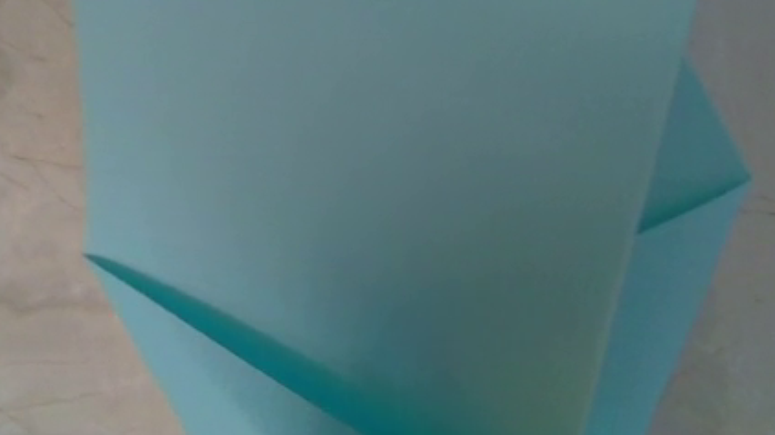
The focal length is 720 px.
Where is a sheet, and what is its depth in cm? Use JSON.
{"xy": [388, 87], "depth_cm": 12.0}
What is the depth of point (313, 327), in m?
0.13
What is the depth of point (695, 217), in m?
0.10
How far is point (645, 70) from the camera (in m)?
0.11
